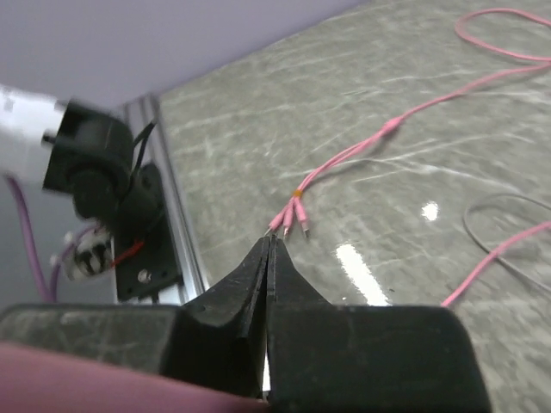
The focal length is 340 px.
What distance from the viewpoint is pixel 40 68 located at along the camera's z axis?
1.693 feet

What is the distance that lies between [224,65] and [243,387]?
616 millimetres

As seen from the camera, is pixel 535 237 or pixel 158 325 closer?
pixel 158 325

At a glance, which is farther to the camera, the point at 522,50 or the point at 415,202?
the point at 522,50

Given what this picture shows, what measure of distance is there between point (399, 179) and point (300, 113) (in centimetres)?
17.8

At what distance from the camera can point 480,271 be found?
11.28 inches

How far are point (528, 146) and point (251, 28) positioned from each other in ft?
1.524

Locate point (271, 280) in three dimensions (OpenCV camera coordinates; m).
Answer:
(-0.003, 0.022, 0.096)

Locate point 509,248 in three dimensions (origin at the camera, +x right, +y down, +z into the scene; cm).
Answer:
(19.8, 3.8, 29.2)

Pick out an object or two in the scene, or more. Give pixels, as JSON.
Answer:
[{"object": "pink cable", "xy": [293, 213]}]

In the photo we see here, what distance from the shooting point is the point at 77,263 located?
1.301 ft

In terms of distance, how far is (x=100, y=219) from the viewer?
347 millimetres

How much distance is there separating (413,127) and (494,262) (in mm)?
185

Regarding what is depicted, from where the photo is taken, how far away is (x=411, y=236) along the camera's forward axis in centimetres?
32.2

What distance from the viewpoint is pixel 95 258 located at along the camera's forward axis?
0.390 metres

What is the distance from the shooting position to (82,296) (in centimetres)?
37.2

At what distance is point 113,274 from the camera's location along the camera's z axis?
37.7 centimetres

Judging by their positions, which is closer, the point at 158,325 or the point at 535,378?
the point at 158,325
